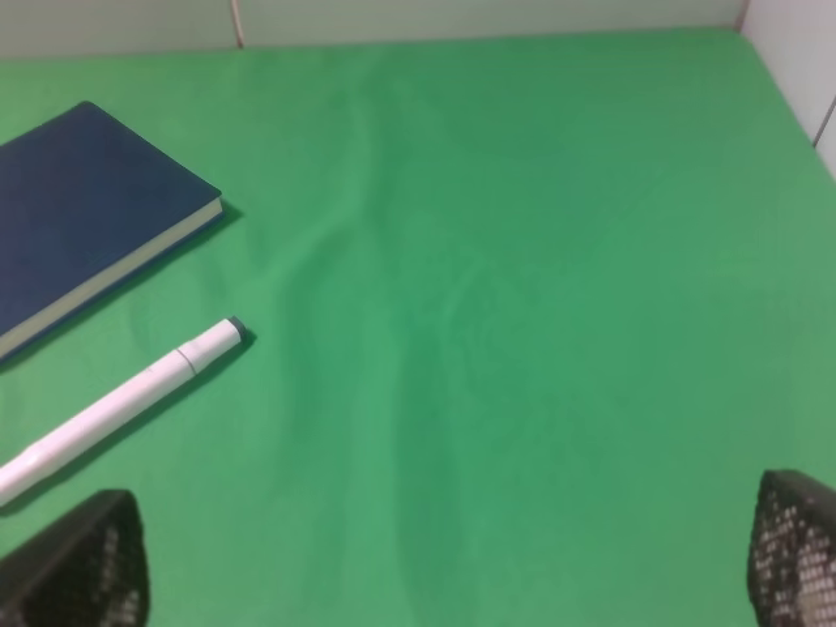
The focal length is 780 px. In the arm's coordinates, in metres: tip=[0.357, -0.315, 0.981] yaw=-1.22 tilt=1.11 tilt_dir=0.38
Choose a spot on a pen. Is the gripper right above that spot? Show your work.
Pen: pixel (118, 400)
Going straight down, the gripper lands: below the image
Gap right in the image ~ -0.170 m
Gap up in the image ~ 0.182 m
Image right, in the arm's axes = (cos(yaw), sin(yaw)) = (cos(-1.22), sin(-1.22)) = (0.344, -0.939)
Image up, in the arm's axes = (-sin(yaw), cos(yaw)) = (0.939, 0.344)
Move = gap right * image right + gap up * image up = -0.170 * (0.344, -0.939) + 0.182 * (0.939, 0.344) = (0.112, 0.222) m
New position = tip + move = (0.357, -0.315) + (0.112, 0.222) = (0.469, -0.093) m
Distance to move = sqrt(0.112**2 + 0.222**2) = 0.249 m
Lined up (within 0.02 m)? 0.249 >= 0.02, so no
